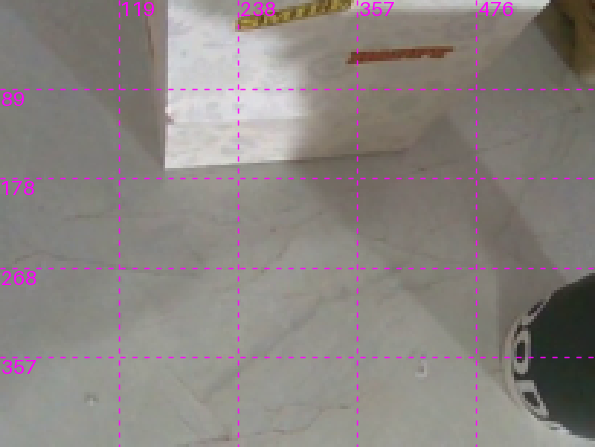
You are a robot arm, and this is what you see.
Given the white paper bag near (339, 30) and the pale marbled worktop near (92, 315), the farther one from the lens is the pale marbled worktop.
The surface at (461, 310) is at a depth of 309 millimeters.
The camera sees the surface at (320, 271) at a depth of 301 millimeters.
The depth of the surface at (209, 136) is 270 millimeters.
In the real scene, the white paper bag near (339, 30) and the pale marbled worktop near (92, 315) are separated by 147 millimeters, point to point.
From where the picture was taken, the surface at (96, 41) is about 308 millimeters away.
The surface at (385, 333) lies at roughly 299 millimeters from the camera.
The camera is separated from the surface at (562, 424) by 271 millimeters.
